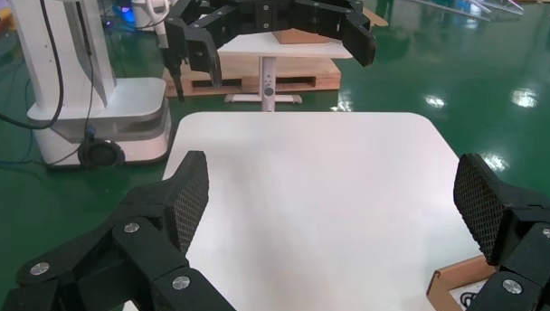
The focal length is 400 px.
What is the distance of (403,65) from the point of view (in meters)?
2.864

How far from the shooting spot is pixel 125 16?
3552 millimetres

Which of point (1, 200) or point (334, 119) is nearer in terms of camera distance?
point (334, 119)

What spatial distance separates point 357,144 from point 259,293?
39.3 centimetres

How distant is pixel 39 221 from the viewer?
161.8cm

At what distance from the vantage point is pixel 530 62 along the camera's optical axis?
2.801m

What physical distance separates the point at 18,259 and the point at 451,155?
1480 millimetres

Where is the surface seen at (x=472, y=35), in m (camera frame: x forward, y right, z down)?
(3.316, 1.757, -1.065)

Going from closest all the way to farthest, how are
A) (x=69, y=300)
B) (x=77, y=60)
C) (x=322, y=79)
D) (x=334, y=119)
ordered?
(x=69, y=300)
(x=334, y=119)
(x=77, y=60)
(x=322, y=79)

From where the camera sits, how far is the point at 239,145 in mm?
843

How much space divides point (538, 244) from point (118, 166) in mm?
1959

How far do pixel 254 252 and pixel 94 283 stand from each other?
1.710 ft

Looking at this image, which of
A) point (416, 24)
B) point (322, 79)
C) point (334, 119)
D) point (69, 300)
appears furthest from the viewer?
point (416, 24)

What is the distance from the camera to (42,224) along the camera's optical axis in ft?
5.265

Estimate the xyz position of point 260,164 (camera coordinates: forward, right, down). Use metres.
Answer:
(0.779, -0.027, 0.018)

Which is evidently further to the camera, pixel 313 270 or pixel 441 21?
pixel 441 21

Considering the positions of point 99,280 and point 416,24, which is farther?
point 416,24

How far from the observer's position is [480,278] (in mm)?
518

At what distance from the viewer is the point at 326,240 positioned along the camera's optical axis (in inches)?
24.22

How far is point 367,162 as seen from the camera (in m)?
0.765

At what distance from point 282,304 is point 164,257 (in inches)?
18.72

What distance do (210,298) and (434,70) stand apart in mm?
3021

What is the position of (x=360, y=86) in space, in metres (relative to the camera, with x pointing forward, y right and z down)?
(2.629, 0.584, -0.470)
